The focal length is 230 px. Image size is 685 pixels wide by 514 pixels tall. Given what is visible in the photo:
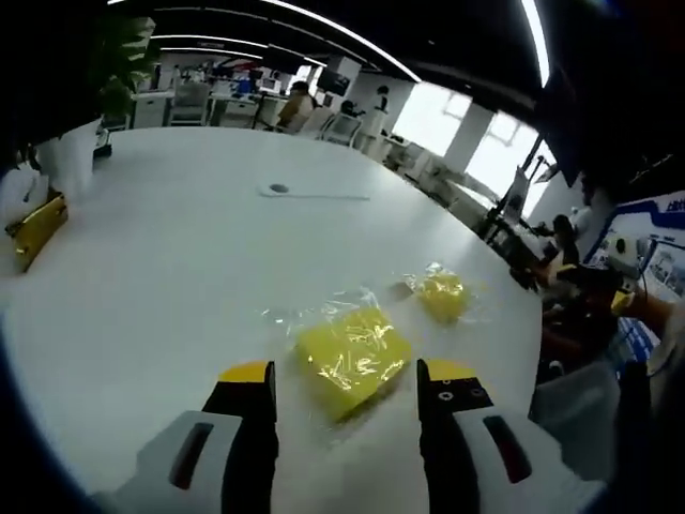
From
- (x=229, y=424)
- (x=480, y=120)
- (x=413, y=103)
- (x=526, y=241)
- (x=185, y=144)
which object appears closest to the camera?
(x=229, y=424)

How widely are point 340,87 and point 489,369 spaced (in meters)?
4.02

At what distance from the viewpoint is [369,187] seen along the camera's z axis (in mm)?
661

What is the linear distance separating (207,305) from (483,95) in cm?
582.4

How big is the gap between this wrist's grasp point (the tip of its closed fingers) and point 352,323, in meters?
0.07

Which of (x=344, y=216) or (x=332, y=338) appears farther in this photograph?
(x=344, y=216)

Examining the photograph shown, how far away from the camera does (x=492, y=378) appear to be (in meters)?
0.24

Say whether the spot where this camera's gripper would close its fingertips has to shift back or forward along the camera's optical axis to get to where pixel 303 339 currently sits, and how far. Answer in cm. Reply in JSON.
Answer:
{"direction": "forward", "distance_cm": 4.0}

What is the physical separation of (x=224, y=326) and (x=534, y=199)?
5088mm

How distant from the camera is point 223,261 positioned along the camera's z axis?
23.5 centimetres

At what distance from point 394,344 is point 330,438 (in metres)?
0.10

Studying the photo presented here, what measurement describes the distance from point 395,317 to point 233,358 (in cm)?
19.5

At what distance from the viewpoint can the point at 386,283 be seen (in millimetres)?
324

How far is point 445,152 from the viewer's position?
175.22 inches

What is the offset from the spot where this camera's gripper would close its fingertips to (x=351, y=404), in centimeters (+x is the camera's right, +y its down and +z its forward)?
(0.6, 5.3, 1.1)

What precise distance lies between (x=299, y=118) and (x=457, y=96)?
4306 millimetres

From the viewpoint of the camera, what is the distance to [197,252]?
0.23 metres

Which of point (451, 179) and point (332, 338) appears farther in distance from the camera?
point (451, 179)

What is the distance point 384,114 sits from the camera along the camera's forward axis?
9.899ft

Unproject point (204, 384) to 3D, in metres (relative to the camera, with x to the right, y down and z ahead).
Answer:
(-0.111, 0.100, 0.131)

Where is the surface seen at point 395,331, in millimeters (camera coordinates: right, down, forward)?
(45, 70, 202)

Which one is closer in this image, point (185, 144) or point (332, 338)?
point (332, 338)

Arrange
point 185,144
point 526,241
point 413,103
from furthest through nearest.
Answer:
point 413,103, point 526,241, point 185,144

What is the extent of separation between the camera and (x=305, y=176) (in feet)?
1.76

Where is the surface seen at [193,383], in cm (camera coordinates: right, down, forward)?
(-12.0, 9.9, 12.6)

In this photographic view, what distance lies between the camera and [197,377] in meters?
0.13

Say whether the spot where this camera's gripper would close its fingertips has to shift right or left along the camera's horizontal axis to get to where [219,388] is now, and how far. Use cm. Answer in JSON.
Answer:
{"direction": "left", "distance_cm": 5.2}
